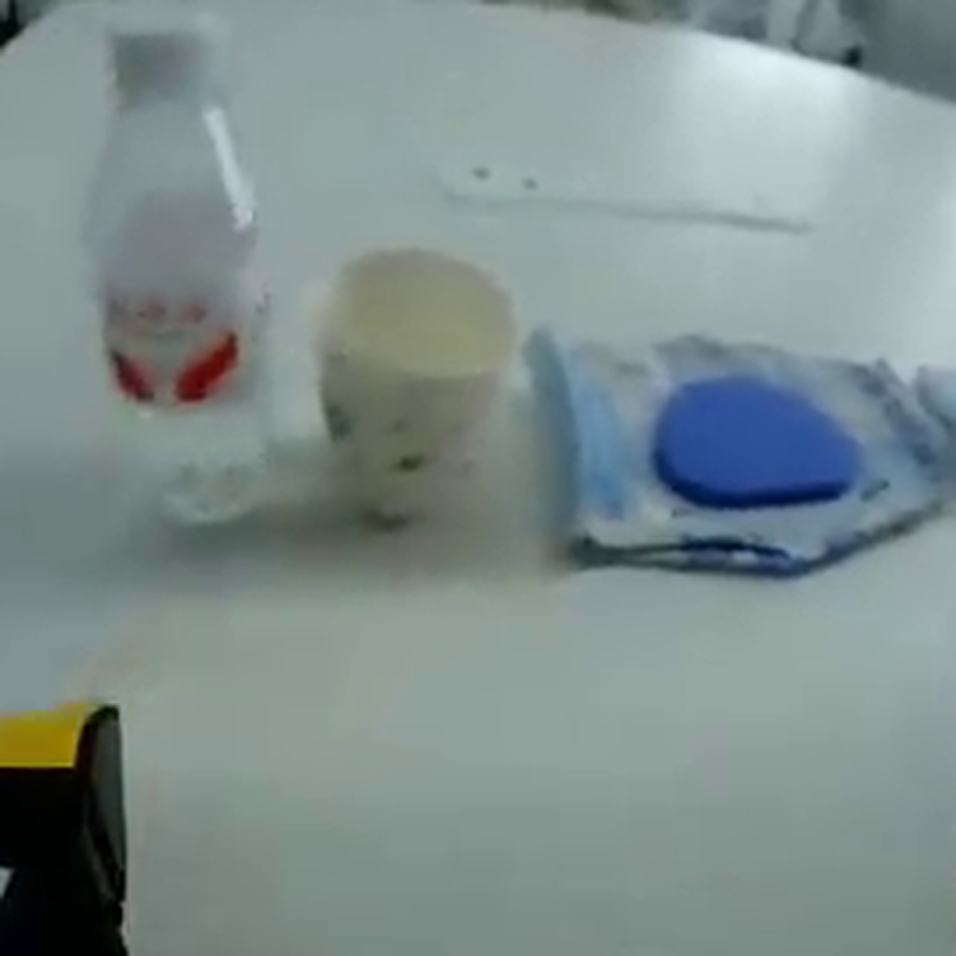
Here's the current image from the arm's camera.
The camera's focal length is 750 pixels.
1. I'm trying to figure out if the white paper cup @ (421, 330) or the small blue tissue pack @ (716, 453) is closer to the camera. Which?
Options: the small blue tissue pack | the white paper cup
the white paper cup
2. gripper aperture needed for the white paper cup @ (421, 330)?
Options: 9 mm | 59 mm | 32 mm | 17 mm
59 mm
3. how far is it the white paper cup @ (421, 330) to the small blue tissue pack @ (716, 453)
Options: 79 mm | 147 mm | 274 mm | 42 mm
147 mm
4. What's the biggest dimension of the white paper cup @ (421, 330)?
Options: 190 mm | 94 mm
94 mm
